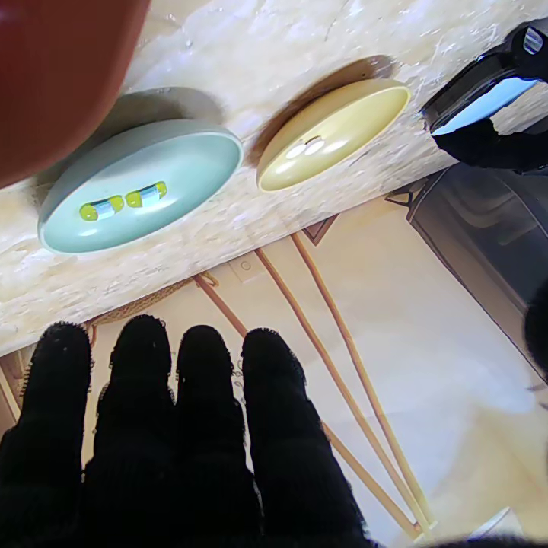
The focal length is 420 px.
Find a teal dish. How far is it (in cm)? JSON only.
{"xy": [154, 172], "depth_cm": 19.6}
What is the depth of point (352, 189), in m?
0.540
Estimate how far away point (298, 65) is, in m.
0.187
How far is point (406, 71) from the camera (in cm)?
25.5
